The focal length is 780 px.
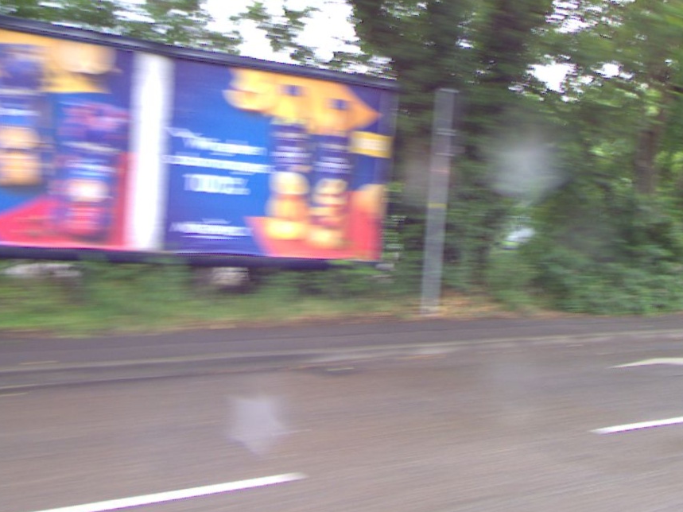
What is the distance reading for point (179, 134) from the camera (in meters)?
10.5

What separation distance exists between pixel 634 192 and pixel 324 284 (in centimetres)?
653

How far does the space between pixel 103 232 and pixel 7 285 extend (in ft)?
4.45

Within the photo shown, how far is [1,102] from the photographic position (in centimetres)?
923

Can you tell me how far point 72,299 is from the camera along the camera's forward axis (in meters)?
9.69

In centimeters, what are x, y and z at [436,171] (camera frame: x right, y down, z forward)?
(141, -122, 1191)

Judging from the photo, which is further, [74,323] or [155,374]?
[74,323]

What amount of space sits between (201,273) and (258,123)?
7.20 feet

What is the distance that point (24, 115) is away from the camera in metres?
9.38

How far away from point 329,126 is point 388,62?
1.59 m

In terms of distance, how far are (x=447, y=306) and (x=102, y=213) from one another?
17.1ft

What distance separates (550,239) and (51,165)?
30.3 feet

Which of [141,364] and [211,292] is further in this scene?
[211,292]

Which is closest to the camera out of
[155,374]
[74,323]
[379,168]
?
[155,374]

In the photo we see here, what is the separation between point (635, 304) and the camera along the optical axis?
13.9 metres

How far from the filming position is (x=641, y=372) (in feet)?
29.5

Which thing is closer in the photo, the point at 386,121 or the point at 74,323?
the point at 74,323

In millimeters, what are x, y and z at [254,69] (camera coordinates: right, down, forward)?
(-1244, -2538, 10955)

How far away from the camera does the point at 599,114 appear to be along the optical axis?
12678 millimetres

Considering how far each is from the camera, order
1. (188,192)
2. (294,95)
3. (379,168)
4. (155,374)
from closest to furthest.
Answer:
(155,374)
(188,192)
(294,95)
(379,168)

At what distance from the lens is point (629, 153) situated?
614 inches

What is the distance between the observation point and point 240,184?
434 inches

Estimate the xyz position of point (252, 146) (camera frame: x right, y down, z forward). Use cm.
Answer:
(-128, -150, 1107)
